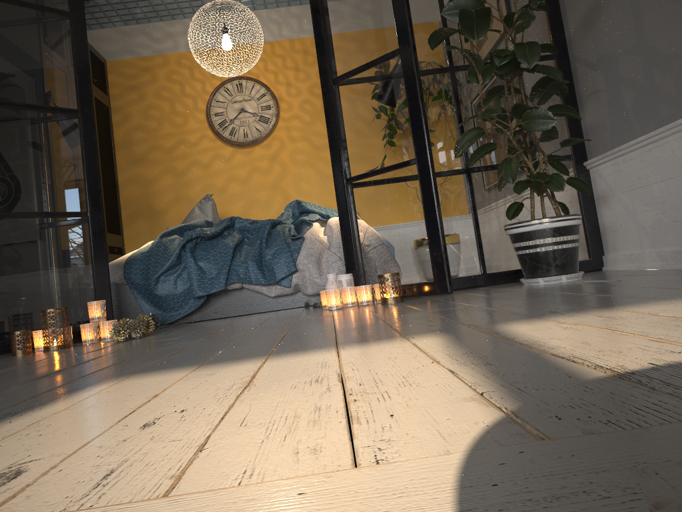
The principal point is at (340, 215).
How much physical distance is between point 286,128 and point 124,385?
4922mm

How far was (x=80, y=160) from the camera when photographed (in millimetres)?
3130

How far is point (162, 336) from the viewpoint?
264 cm

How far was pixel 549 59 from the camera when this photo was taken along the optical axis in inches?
130

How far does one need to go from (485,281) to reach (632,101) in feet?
3.73

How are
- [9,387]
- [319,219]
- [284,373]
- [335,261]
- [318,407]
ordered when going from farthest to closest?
[319,219], [335,261], [9,387], [284,373], [318,407]

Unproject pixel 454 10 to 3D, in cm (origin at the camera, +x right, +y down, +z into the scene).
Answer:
(50, -91, 261)

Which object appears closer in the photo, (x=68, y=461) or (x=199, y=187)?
(x=68, y=461)

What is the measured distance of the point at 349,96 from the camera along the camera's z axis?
3147mm

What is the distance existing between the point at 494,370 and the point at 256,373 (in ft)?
1.57

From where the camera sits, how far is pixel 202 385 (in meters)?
1.04

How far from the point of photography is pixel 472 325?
4.60 ft

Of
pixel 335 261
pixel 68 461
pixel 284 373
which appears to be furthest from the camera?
pixel 335 261

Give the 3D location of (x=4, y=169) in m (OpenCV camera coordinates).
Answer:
(-1.62, -0.22, 2.85)

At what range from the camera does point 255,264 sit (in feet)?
11.6

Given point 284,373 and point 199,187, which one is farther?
point 199,187

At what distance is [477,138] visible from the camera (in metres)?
2.71

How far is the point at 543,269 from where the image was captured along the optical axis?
2.69 metres

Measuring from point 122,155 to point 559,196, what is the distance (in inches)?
170

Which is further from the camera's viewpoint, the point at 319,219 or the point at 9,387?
the point at 319,219

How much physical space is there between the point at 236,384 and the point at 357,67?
7.79 ft

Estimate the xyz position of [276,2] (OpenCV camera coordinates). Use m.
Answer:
(-0.65, -2.16, 5.96)

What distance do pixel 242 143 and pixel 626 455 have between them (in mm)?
5656
